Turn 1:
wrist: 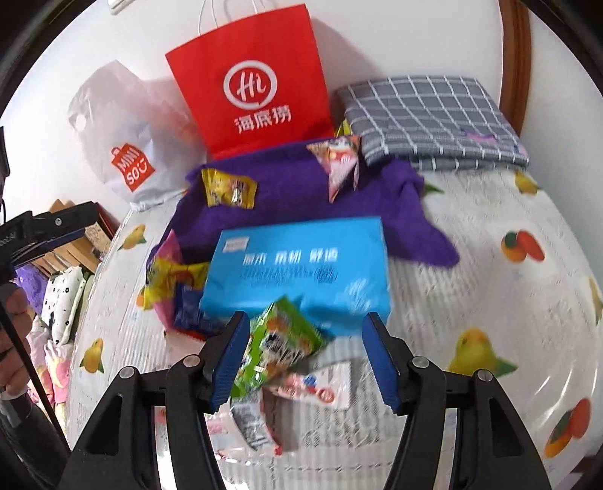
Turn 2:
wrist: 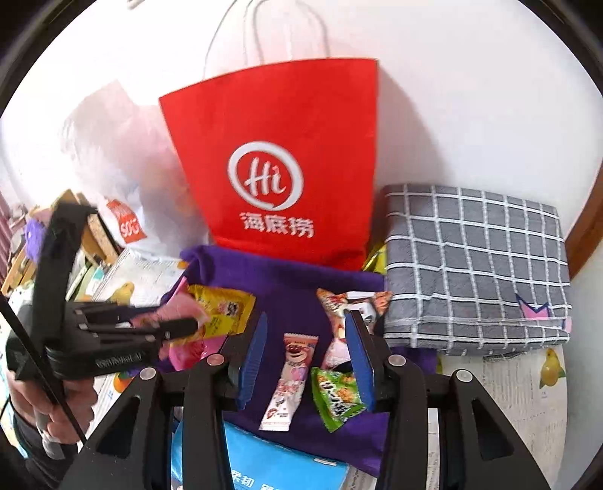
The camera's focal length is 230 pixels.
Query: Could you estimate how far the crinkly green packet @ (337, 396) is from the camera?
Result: 7.1 inches
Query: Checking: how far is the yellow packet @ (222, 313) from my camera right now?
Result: 10.1 inches
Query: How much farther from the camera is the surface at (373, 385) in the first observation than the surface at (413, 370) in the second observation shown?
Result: 3.8 inches
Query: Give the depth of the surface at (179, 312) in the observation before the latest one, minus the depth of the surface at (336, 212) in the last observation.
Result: -1.5 inches
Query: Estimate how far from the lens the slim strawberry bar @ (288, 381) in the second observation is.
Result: 7.9 inches
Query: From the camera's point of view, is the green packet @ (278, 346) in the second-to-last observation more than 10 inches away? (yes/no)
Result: No
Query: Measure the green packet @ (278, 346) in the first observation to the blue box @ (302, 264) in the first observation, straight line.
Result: 2.5 inches
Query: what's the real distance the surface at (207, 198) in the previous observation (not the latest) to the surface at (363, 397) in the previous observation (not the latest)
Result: 13.4 inches
